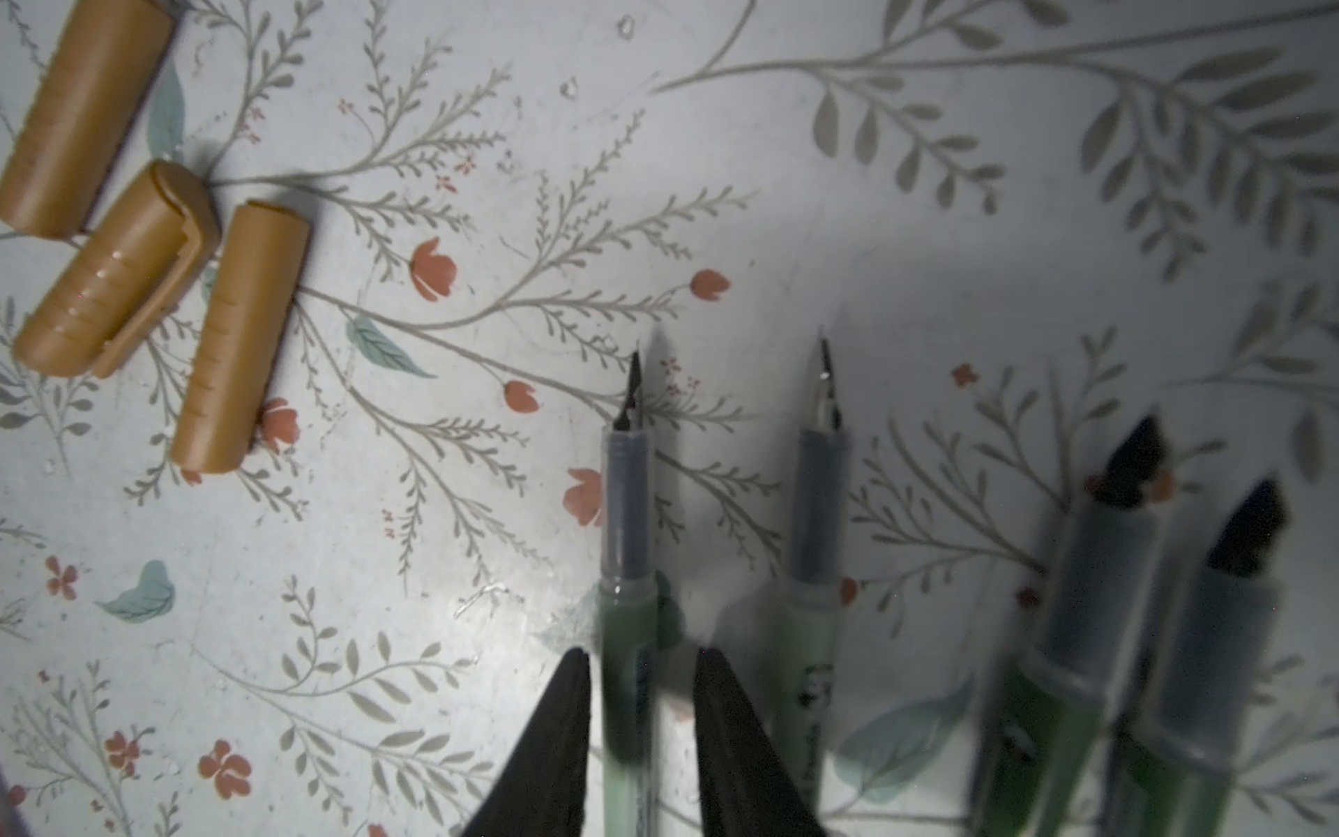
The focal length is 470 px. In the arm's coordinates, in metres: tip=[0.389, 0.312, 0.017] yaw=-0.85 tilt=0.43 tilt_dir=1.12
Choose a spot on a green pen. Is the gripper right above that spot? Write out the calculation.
Green pen: pixel (629, 508)
Where the gripper would land: (651, 678)
Offset right in the picture ≈ -0.004 m
Offset up in the picture ≈ 0.033 m
Picture right, in the arm's axes = (cos(yaw), sin(yaw)) = (cos(-0.85), sin(-0.85)) = (0.660, -0.751)
Picture up, in the arm's axes = (-sin(yaw), cos(yaw)) = (0.751, 0.660)
Move = offset right × picture right + offset up × picture up = -0.004 × (0.660, -0.751) + 0.033 × (0.751, 0.660) = (0.022, 0.025) m
New position = tip + move = (0.389, 0.312) + (0.022, 0.025) = (0.411, 0.337) m
Length of the move = √(0.022² + 0.025²) = 0.033 m
Lined up (within 0.02 m)? 0.033 ≥ 0.02, so no
